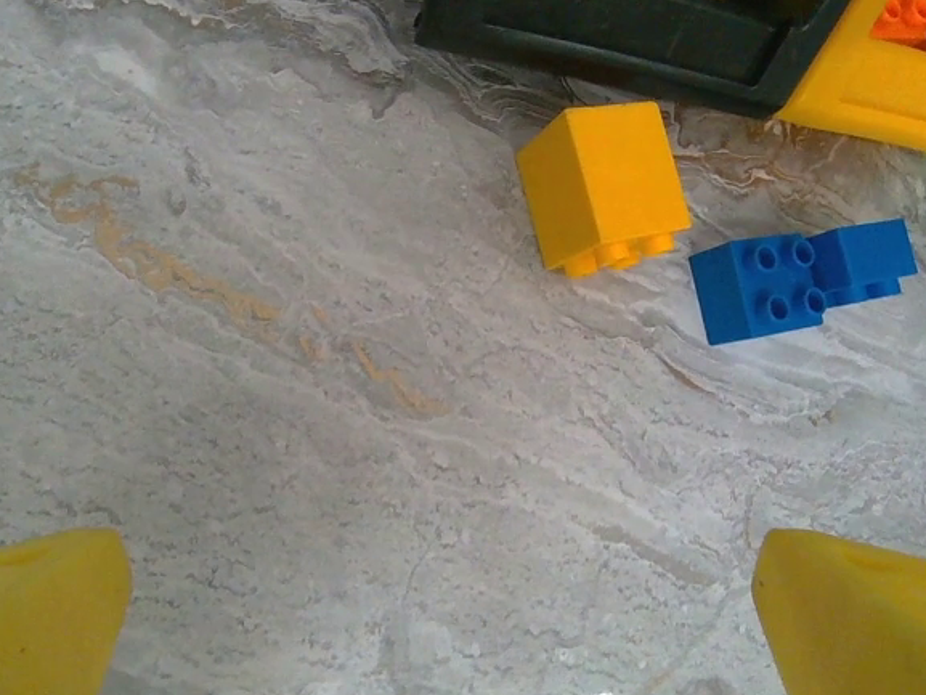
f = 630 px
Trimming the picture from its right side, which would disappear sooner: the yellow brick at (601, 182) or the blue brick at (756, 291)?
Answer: The blue brick.
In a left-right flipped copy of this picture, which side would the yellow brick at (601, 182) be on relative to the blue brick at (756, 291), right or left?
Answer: Right.
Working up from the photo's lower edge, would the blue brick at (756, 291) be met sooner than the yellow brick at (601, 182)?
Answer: Yes.
